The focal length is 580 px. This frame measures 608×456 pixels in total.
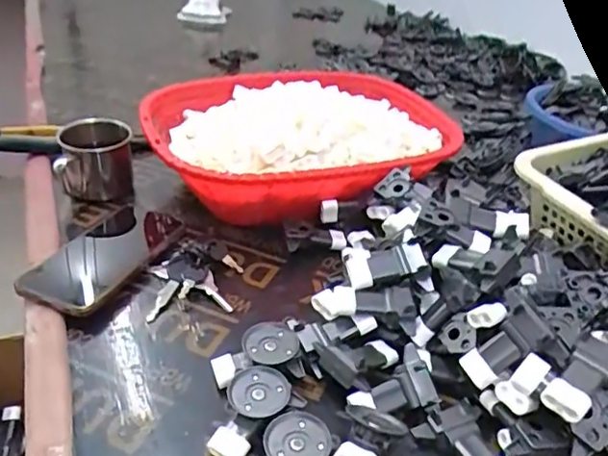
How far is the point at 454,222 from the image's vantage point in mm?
495

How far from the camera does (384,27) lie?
4.484ft

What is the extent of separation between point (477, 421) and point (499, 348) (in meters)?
0.059

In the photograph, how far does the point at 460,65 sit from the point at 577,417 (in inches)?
34.80

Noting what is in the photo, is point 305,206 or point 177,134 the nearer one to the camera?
point 305,206

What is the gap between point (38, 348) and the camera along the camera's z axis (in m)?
0.447

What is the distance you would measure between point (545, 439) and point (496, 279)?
119mm

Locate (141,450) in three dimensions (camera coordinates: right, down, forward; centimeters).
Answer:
(-11.0, 15.1, 38.9)

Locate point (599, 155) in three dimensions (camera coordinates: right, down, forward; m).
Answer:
(0.296, -0.073, 0.576)

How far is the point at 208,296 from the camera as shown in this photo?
0.518 metres

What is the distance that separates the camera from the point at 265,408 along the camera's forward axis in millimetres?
401

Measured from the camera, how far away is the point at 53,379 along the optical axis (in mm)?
424

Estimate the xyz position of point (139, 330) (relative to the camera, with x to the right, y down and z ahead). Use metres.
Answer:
(-0.137, 0.085, 0.480)

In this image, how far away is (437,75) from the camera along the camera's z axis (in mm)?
1063

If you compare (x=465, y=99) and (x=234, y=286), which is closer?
(x=234, y=286)

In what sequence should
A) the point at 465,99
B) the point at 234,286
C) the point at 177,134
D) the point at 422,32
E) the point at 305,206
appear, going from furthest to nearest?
1. the point at 422,32
2. the point at 465,99
3. the point at 177,134
4. the point at 305,206
5. the point at 234,286

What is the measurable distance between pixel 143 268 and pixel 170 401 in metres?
0.153

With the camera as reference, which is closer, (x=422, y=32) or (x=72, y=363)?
(x=72, y=363)

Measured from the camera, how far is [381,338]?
474mm

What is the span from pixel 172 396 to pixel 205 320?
0.084 metres

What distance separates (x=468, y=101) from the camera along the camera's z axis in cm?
101.3

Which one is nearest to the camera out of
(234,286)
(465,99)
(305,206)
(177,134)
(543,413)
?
(543,413)

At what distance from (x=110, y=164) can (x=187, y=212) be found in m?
0.102
